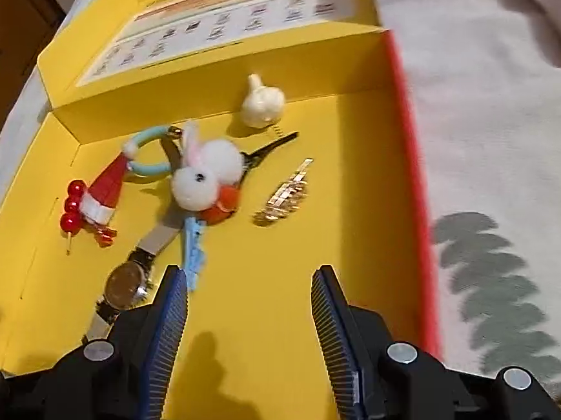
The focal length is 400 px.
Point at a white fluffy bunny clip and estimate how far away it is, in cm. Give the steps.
Pixel: (212, 163)
Endpoints: (199, 210), (215, 139)
Apparent size = √((215 - 199)² + (210 - 139)²) = 73 px
True size ≈ 4.9 cm
Depth = focal length · true size / apparent size = 400 · 4.9 / 73 = 26.8 cm
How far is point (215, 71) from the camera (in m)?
0.309
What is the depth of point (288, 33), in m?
0.292
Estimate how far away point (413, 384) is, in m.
0.066
